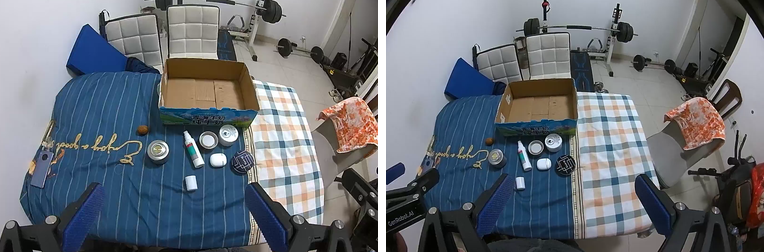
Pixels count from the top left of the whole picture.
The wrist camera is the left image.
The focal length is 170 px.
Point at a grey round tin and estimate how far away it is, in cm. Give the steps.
Pixel: (158, 151)
Endpoints: (151, 160), (164, 141)
Apparent span = √((164 - 151)² + (160 - 141)²) = 23 px
True span ≈ 6.9 cm
Distance from the camera = focal length × true span / apparent span = 170 × 6.9 / 23 = 51.0 cm
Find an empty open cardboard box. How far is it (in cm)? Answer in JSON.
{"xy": [250, 92], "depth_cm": 56.4}
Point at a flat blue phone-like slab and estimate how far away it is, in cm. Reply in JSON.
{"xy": [42, 169], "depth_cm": 48.5}
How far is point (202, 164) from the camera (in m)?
0.519
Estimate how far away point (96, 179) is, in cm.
50.9
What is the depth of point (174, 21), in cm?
103.4
